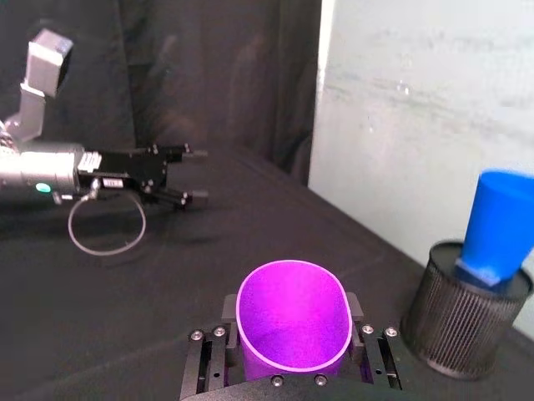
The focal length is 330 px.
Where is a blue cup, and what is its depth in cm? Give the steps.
Location: (499, 237)
Edges: (488, 284), (515, 173)
Size in the image = sqrt((515 - 488)**2 + (284 - 173)**2) = 114 px
True size ~ 10.2 cm
Depth = focal length * true size / size in the image = 330 * 10.2 / 114 = 29.5 cm
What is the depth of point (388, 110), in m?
0.799
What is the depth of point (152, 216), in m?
0.524
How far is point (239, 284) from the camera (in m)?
0.400
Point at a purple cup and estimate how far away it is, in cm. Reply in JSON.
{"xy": [292, 307], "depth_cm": 17.0}
